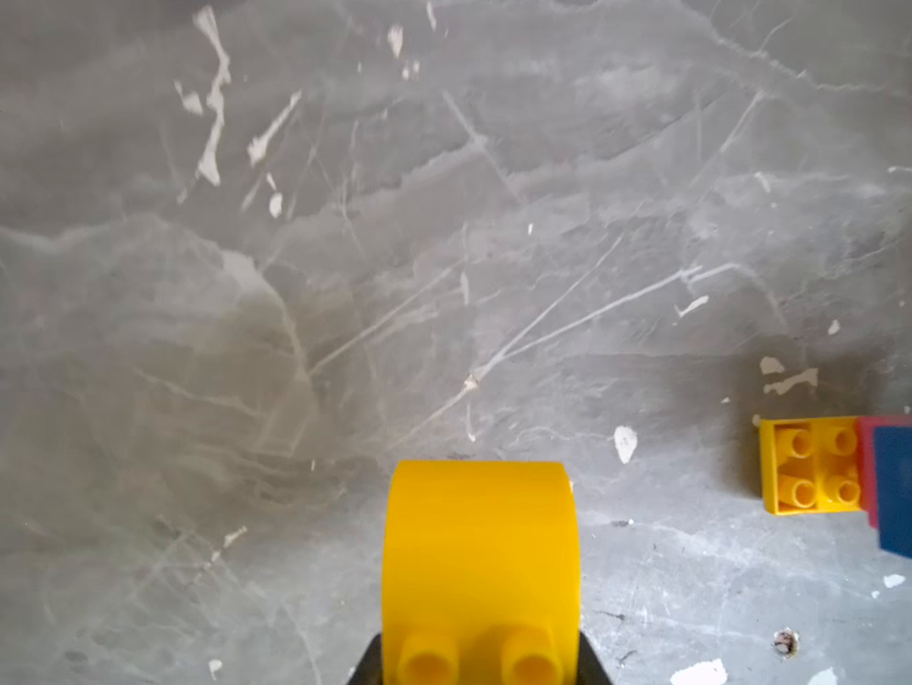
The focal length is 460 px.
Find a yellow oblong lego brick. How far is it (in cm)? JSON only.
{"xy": [480, 566], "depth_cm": 7.2}
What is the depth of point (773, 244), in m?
0.19
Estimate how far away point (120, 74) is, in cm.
17.0
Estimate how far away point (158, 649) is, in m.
0.17
